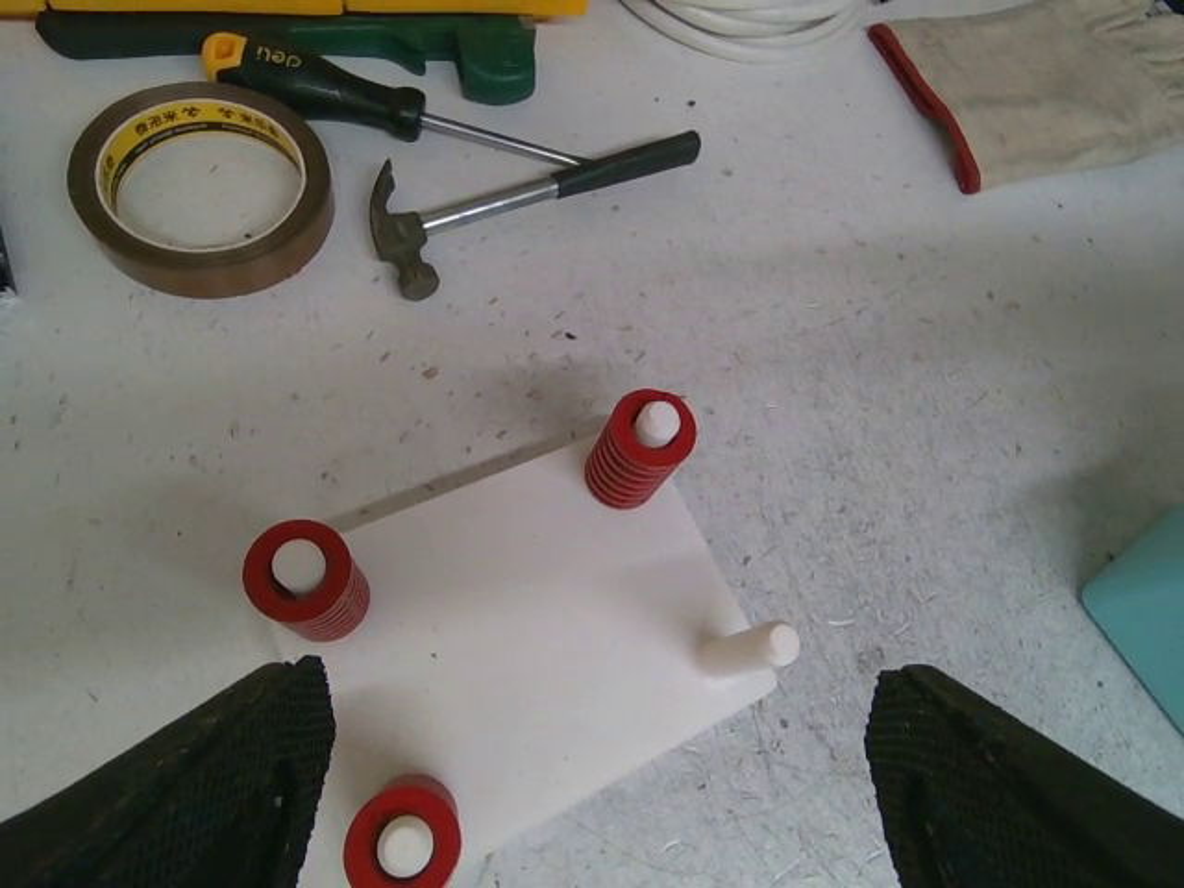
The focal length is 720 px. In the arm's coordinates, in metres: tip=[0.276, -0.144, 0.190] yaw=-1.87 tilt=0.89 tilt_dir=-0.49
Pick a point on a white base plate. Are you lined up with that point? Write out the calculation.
White base plate: pixel (515, 666)
Spot straight below the gripper: (506, 748)
Error right in the picture ≈ 0.001 m
Error up in the picture ≈ 0.027 m
Picture right, in the arm's axes = (cos(yaw), sin(yaw)) = (cos(-1.87), sin(-1.87)) = (-0.295, -0.956)
Picture up, in the arm's axes = (-sin(yaw), cos(yaw)) = (0.956, -0.295)
Move = error right * picture right + error up * picture up = 0.001 * (-0.295, -0.956) + 0.027 * (0.956, -0.295) = (0.026, -0.009) m
New position = tip + move = (0.276, -0.144) + (0.026, -0.009) = (0.302, -0.153) m
Distance to move = sqrt(0.026^2 + (-0.009)^2) = 0.028 m
Lined up (within 0.02 m)? 0.028 >= 0.02, so no
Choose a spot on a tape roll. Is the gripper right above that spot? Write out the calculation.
Tape roll: pixel (150, 119)
Spot straight below the gripper: (506, 748)
Error right in the picture ≈ -0.165 m
Error up in the picture ≈ 0.245 m
Picture right, in the arm's axes = (cos(yaw), sin(yaw)) = (cos(-1.87), sin(-1.87)) = (-0.295, -0.956)
Picture up, in the arm's axes = (-sin(yaw), cos(yaw)) = (0.956, -0.295)
Move = error right * picture right + error up * picture up = -0.165 * (-0.295, -0.956) + 0.245 * (0.956, -0.295) = (0.283, 0.085) m
New position = tip + move = (0.276, -0.144) + (0.283, 0.085) = (0.559, -0.059) m
Distance to move = sqrt(0.283^2 + 0.085^2) = 0.295 m
Lined up (within 0.02 m)? 0.295 >= 0.02, so no
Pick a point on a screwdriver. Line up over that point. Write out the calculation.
Screwdriver: pixel (309, 84)
Spot straight below the gripper: (506, 748)
Error right in the picture ≈ -0.103 m
Error up in the picture ≈ 0.274 m
Picture right, in the arm's axes = (cos(yaw), sin(yaw)) = (cos(-1.87), sin(-1.87)) = (-0.295, -0.956)
Picture up, in the arm's axes = (-sin(yaw), cos(yaw)) = (0.956, -0.295)
Move = error right * picture right + error up * picture up = -0.103 * (-0.295, -0.956) + 0.274 * (0.956, -0.295) = (0.292, 0.018) m
New position = tip + move = (0.276, -0.144) + (0.292, 0.018) = (0.568, -0.126) m
Distance to move = sqrt(0.292^2 + 0.018^2) = 0.293 m
Already lined up (within 0.02 m)? 0.293 >= 0.02, so no
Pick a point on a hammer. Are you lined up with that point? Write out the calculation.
Hammer: pixel (400, 232)
Spot straight below the gripper: (506, 748)
Error right in the picture ≈ -0.057 m
Error up in the picture ≈ 0.205 m
Picture right, in the arm's axes = (cos(yaw), sin(yaw)) = (cos(-1.87), sin(-1.87)) = (-0.295, -0.956)
Picture up, in the arm's axes = (-sin(yaw), cos(yaw)) = (0.956, -0.295)
Move = error right * picture right + error up * picture up = -0.057 * (-0.295, -0.956) + 0.205 * (0.956, -0.295) = (0.213, -0.006) m
New position = tip + move = (0.276, -0.144) + (0.213, -0.006) = (0.489, -0.150) m
Distance to move = sqrt(0.213^2 + (-0.006)^2) = 0.213 m
Lined up (within 0.02 m)? 0.213 >= 0.02, so no
